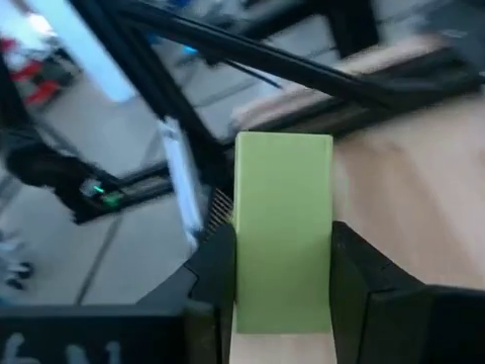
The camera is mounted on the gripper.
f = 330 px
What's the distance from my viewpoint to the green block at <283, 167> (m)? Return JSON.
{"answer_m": 0.096}
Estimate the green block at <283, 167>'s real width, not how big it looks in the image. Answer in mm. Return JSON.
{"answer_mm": 27}
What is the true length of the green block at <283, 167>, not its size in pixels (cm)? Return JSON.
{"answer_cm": 5.7}
